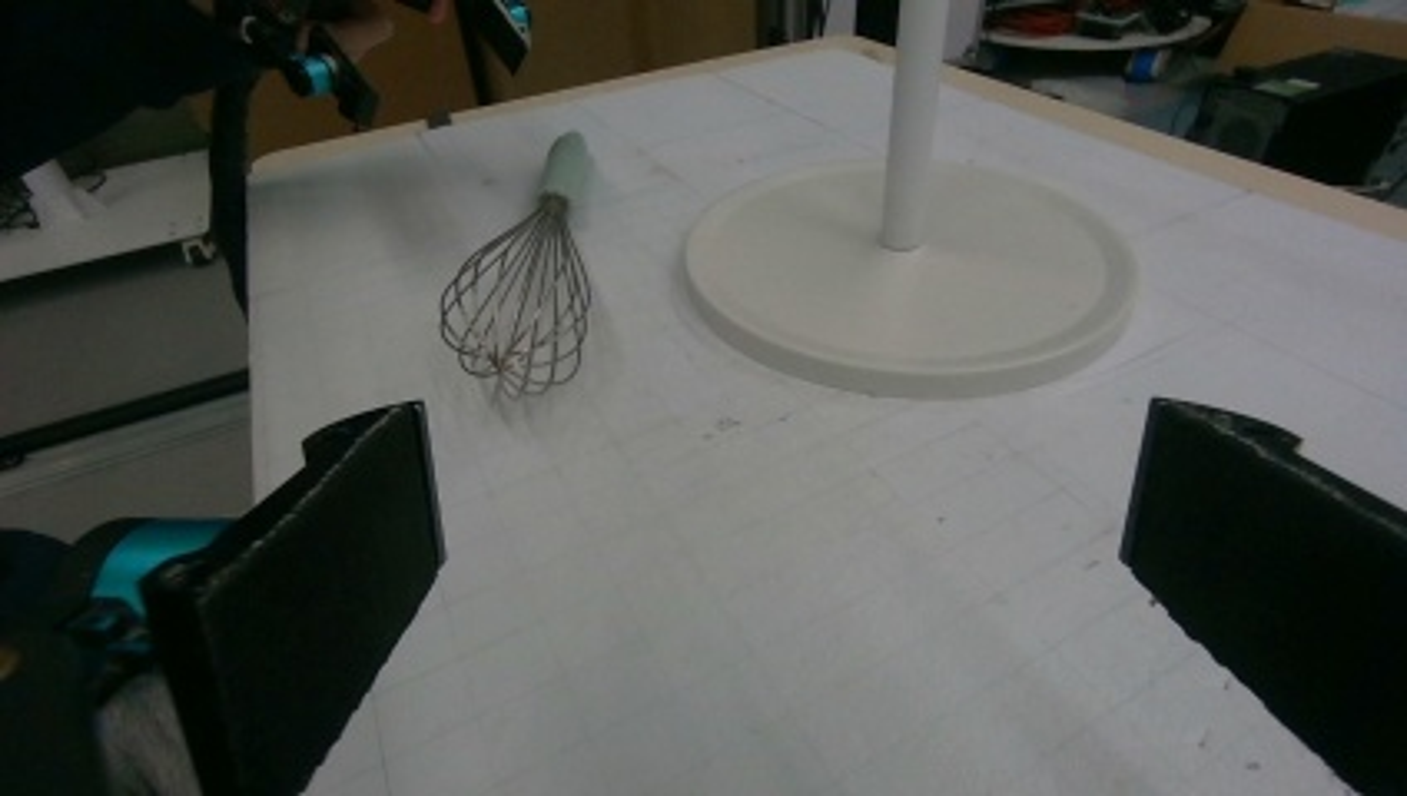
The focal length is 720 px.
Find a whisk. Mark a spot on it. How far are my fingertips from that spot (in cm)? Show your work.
Where the fingertips would meet: pixel (760, 439), depth ≈ 11.2 cm
Whisk: pixel (516, 303), depth ≈ 34.6 cm
Ahead = object depth - fingertip depth = 34.6 - 11.2 = 23.4 cm
Right of the fingertips ≈ -9.9 cm
Down from the fingertips ≈ -5.1 cm
Straight-line distance = √(ahead² + right² + down²) = √(23.4² + (-9.9)² + (-5.1)²) = 25.9 cm
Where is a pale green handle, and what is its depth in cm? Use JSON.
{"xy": [569, 157], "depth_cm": 46.3}
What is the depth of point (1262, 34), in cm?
210.4
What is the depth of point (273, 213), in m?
0.447
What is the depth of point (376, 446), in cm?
8.0
